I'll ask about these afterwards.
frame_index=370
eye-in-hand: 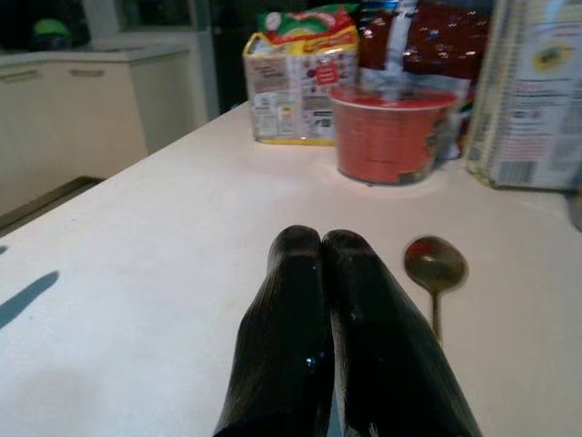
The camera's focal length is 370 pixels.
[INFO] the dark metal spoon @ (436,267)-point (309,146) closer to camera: the dark metal spoon @ (436,267)
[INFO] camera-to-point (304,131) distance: 19 inches
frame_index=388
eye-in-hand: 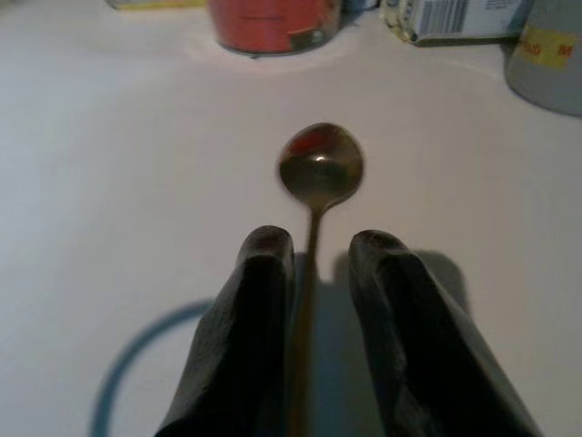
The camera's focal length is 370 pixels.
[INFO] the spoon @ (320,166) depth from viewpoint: 7 inches
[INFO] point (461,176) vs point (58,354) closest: point (58,354)
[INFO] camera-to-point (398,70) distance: 10 inches
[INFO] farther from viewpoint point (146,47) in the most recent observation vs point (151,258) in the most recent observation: point (146,47) in the most recent observation
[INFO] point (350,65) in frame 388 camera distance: 10 inches
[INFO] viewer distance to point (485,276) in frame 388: 5 inches
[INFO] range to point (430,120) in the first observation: 13 inches
